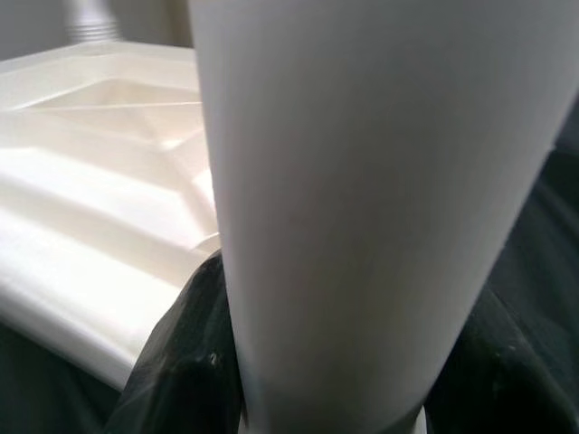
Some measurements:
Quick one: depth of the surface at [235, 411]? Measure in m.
The depth is 0.063 m.
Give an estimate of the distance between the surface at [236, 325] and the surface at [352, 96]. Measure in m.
Somewhere around 0.040 m.
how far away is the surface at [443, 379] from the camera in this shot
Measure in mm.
I'd say 60 mm.
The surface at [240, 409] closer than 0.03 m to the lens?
Nope.
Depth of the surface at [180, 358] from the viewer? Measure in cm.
The depth is 5.6 cm.
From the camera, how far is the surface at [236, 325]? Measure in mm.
It's roughly 61 mm from the lens.
